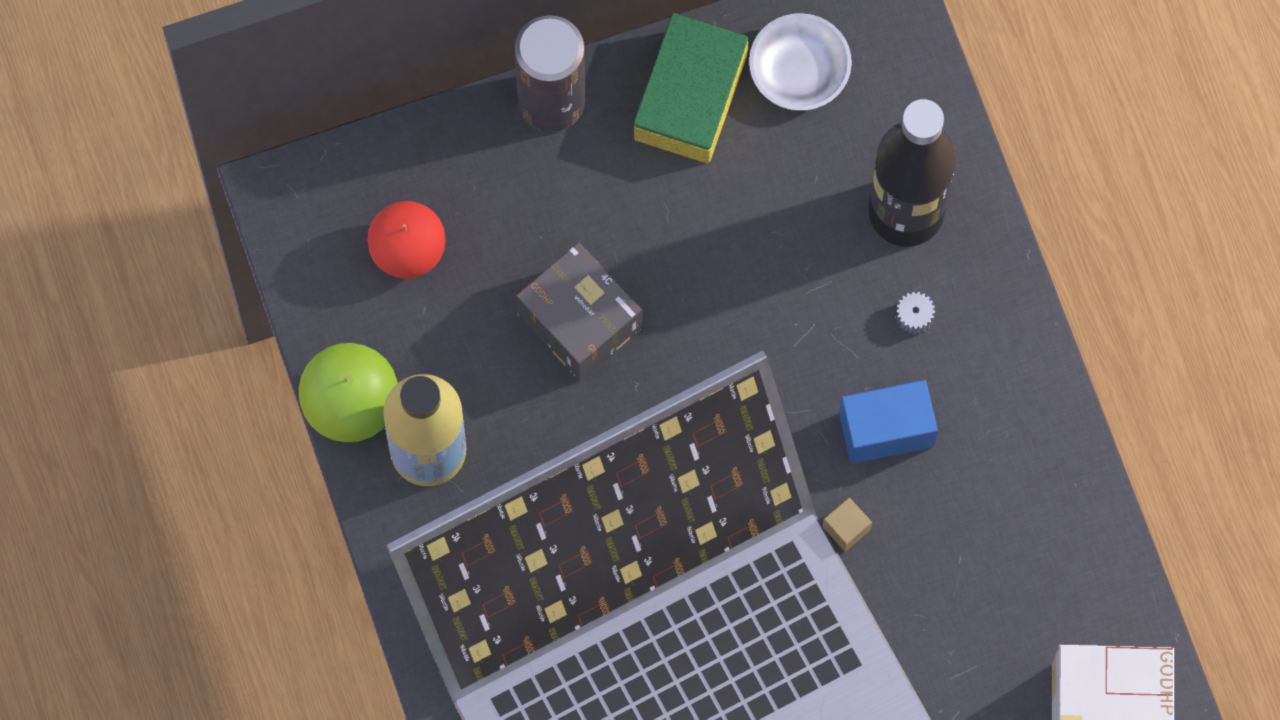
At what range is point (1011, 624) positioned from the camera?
3.861 meters

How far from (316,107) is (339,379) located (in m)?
0.272

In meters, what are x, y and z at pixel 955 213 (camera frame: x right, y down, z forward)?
(0.248, -0.115, 3.949)

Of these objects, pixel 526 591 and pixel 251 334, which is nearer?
pixel 526 591

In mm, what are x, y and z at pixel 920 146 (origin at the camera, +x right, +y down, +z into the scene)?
(209, -159, 3745)

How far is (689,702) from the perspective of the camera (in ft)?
12.571

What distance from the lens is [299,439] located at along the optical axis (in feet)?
14.863

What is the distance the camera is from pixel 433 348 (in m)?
3.918

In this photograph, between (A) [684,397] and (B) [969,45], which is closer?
(A) [684,397]

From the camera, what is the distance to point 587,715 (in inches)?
150.70

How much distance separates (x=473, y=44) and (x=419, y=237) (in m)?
0.190

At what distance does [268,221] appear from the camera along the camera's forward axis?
155.33 inches

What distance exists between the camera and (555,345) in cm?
388.7

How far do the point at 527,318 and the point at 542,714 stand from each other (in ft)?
1.024

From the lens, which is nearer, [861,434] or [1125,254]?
[861,434]

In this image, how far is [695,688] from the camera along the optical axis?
12.577 feet

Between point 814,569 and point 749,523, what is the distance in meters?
0.064
